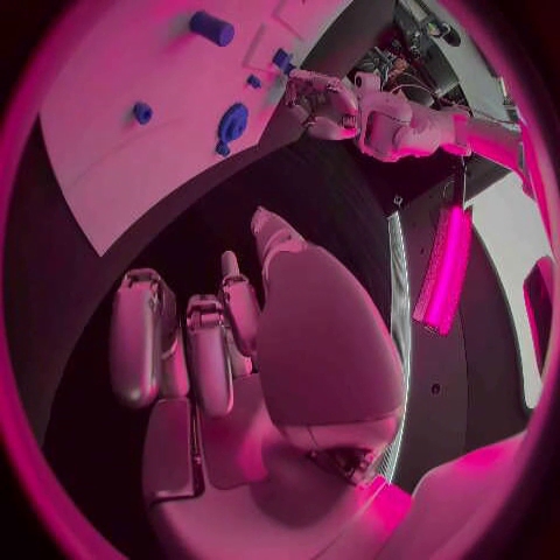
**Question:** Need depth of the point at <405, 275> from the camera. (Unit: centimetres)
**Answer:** 134.8 cm

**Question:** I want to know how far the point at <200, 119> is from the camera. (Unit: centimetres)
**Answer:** 14.9 cm

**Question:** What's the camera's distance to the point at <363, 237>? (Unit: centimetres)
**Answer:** 135.4 cm

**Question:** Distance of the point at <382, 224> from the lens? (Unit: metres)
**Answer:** 1.760 m

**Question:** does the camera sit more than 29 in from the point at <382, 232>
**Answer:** Yes

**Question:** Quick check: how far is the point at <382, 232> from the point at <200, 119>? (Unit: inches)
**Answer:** 83.7 in

